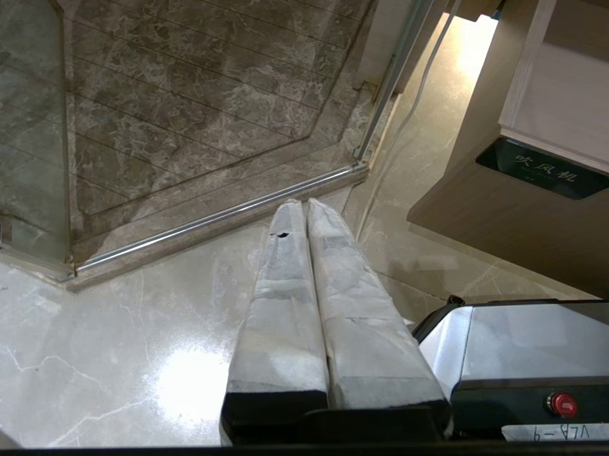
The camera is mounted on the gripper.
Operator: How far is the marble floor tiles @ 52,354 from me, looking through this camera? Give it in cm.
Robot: Approximately 64.7cm.
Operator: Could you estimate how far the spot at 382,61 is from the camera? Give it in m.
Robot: Approximately 0.758m.
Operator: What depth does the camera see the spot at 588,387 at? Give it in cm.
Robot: Approximately 48.0cm.
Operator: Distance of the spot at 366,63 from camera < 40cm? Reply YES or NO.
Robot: NO.
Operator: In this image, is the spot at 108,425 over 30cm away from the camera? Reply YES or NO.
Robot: YES.
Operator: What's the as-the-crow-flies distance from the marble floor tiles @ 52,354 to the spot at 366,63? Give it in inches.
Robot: Approximately 29.2in.
